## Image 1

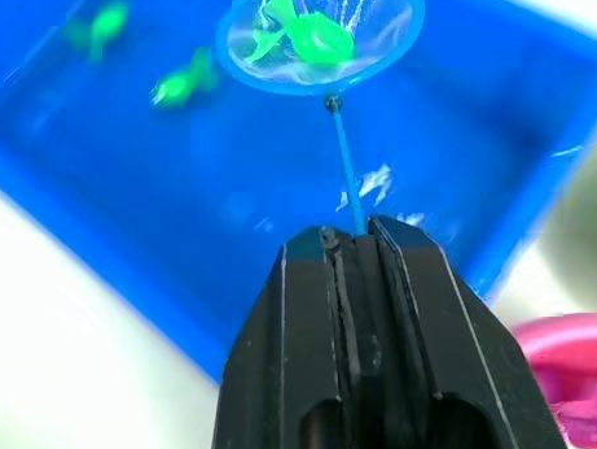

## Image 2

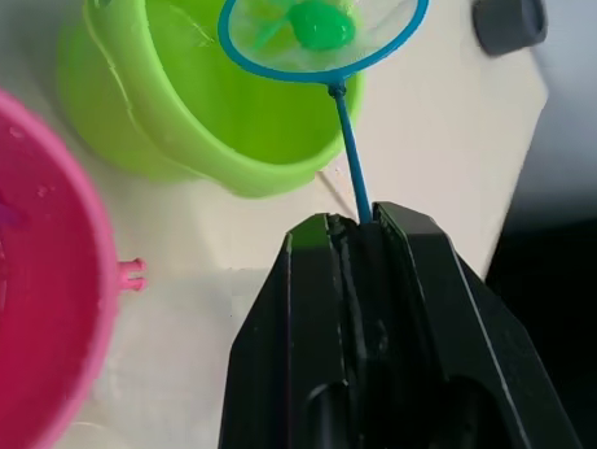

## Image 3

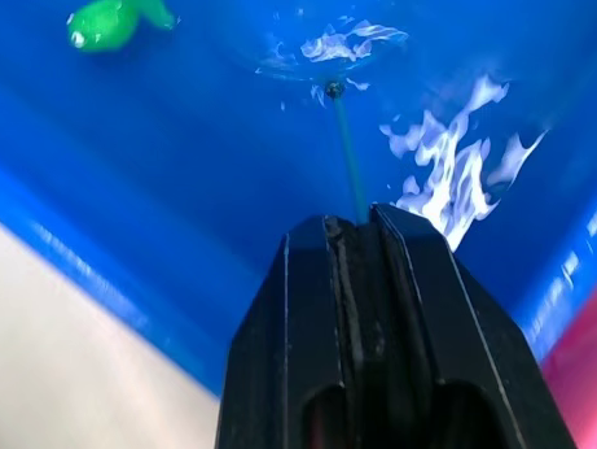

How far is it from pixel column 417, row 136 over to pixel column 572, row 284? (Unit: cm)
Roughly 7 cm.
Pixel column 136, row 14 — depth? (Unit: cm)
Roughly 16 cm.
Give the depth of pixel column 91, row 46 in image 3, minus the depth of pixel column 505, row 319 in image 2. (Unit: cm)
10 cm.
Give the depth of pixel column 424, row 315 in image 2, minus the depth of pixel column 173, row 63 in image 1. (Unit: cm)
-25 cm.
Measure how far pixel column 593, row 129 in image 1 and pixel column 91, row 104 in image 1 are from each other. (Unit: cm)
Roughly 27 cm.
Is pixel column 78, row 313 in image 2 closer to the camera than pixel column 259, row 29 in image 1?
Yes.
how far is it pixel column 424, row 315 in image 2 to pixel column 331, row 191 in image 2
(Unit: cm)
Roughly 27 cm.
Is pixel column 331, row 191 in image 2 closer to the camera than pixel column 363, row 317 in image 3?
No.
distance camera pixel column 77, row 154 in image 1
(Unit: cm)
Roughly 30 cm.
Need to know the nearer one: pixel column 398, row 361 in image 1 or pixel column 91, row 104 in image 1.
Pixel column 398, row 361 in image 1.
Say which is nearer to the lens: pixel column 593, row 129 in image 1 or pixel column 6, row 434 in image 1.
Pixel column 593, row 129 in image 1.
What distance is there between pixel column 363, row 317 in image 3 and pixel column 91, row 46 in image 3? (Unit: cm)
Roughly 14 cm.
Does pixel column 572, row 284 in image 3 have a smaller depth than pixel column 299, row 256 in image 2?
No.
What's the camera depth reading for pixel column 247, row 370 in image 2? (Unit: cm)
Roughly 6 cm.
